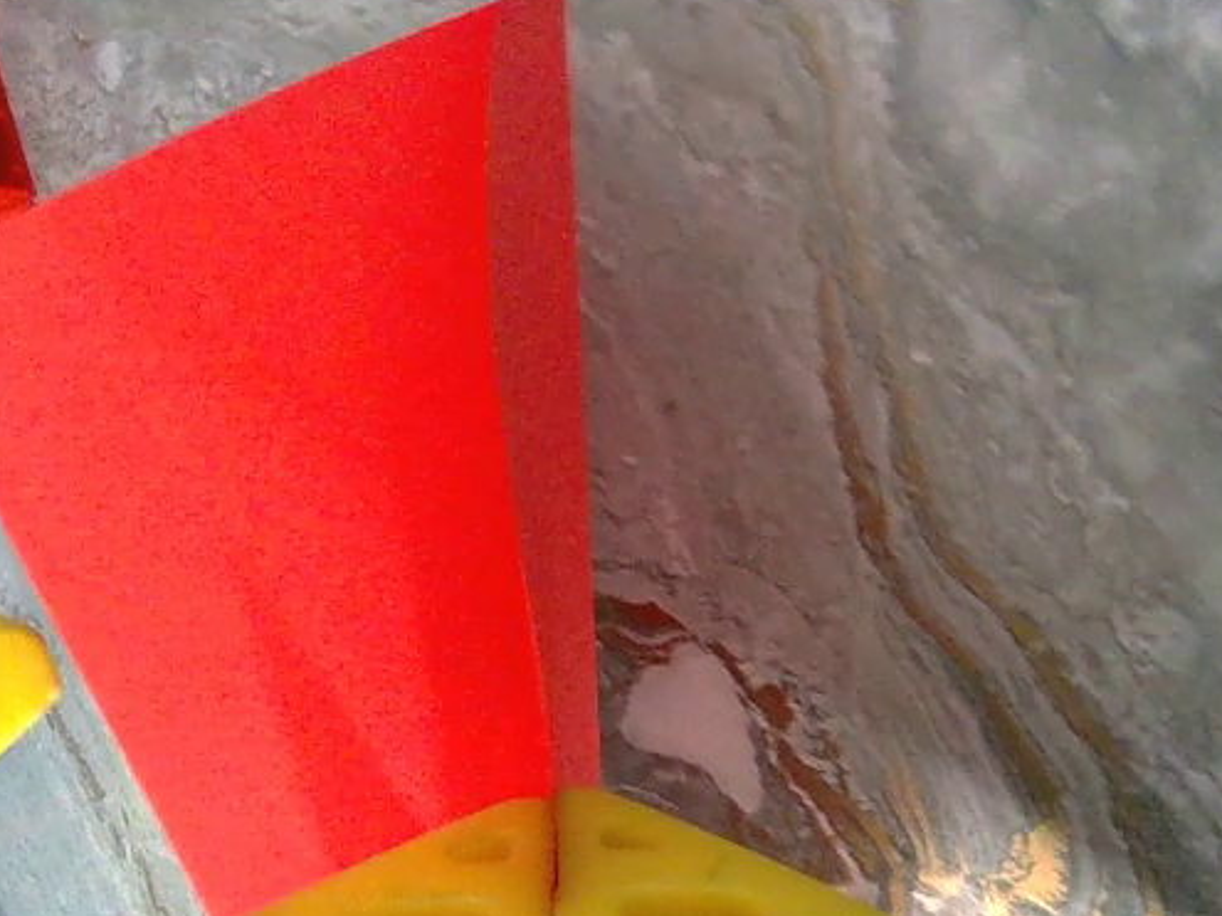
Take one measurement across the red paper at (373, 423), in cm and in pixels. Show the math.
Actual span ≈ 7.5 cm
Edge pixels: (214, 124), (557, 769)
Span in the image = sqrt((557 - 214)^2 + (769 - 124)^2) = 731 px
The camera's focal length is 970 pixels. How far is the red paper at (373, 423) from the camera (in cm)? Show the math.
Distance from the camera = focal length * actual span / span in the image = 970 * 7.5 / 731 = 10.0 cm
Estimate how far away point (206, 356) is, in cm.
9.9
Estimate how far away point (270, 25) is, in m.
0.164
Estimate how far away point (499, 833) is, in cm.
8.2
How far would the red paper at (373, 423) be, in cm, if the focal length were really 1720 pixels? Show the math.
Distance from the camera = focal length * actual span / span in the image = 1720 * 7.5 / 731 = 17.6 cm
